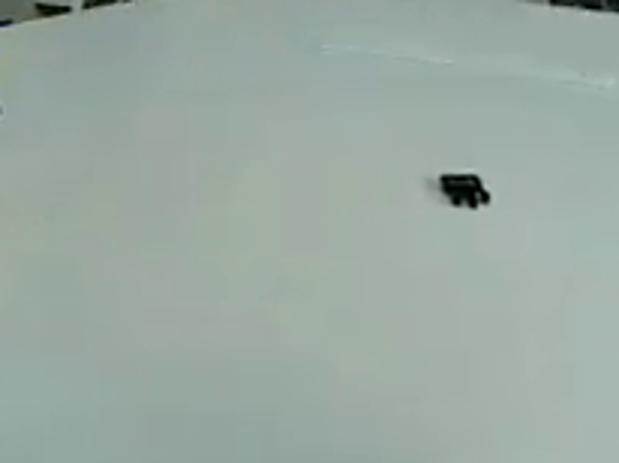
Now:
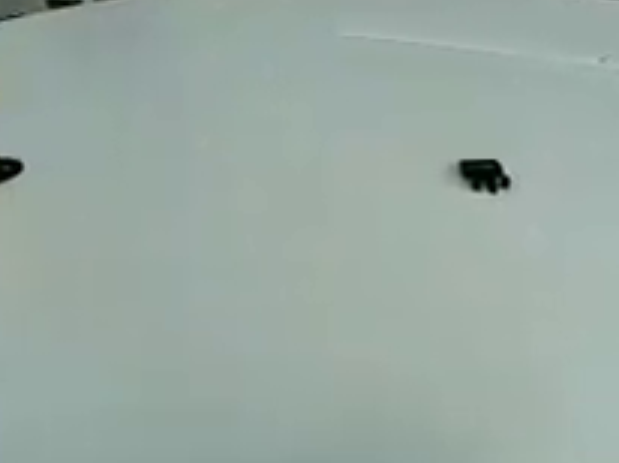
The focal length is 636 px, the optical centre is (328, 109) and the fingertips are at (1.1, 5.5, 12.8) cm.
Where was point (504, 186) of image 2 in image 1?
[484, 201]
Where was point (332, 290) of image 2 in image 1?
[310, 304]
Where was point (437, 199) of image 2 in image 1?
[418, 213]
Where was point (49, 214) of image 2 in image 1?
[39, 221]
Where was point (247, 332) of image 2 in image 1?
[226, 347]
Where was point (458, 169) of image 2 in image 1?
[438, 184]
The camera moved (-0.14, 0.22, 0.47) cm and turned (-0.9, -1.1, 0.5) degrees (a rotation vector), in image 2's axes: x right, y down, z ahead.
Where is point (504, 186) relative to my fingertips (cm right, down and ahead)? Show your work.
Same point in image 1: (484, 201)
Lens distortion: small
Corrected for the turn = (484, 201) rotated by (0.9, 1.1, -0.5) degrees = (497, 190)
Shift in x = 497 - 504 = -7 px, too small to triangulate
Estimated depth ≈ 30.6 cm
Right of the camera ≈ 8.8 cm
Down from the camera ≈ 3.8 cm
From the fingertips = (right, down, depth) - fingertips = (8.8, 3.8, 30.6) - (1.1, 5.5, 12.8) = (7.7, -1.7, 17.8) cm
Between the fingers? no
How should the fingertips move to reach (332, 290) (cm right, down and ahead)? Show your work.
Same point in image 1: (310, 304)
Lens distortion: small
Corrected for the turn = (310, 304) rotated by (0.9, 1.1, -0.5) degrees = (324, 293)
Shift in x = 324 - 332 = -8 px, too small to triangulate
Estimated depth ≈ 22.3 cm
Right of the camera ≈ 0.1 cm
Down from the camera ≈ 6.5 cm
From the fingertips = (right, down, depth) - fingertips = (0.1, 6.5, 22.3) - (1.1, 5.5, 12.8) = (-1.0, 1.0, 9.5) cm
Between the fingers? no
